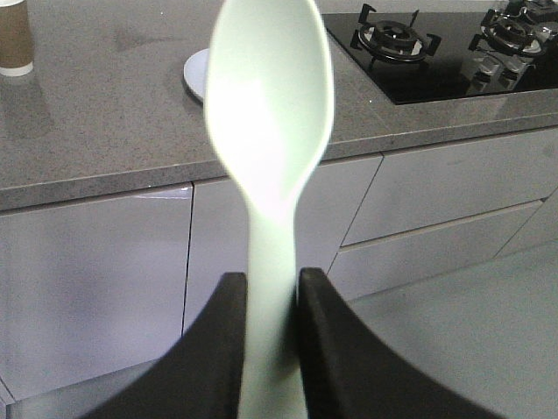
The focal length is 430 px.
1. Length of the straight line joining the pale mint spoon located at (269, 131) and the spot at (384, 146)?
The straight-line distance between the pale mint spoon located at (269, 131) and the spot at (384, 146) is 73.2 cm.
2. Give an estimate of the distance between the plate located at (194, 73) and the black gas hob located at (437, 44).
The black gas hob located at (437, 44) lies at a distance from the plate located at (194, 73) of about 60.1 cm.
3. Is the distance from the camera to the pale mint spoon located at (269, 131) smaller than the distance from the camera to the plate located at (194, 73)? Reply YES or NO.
YES
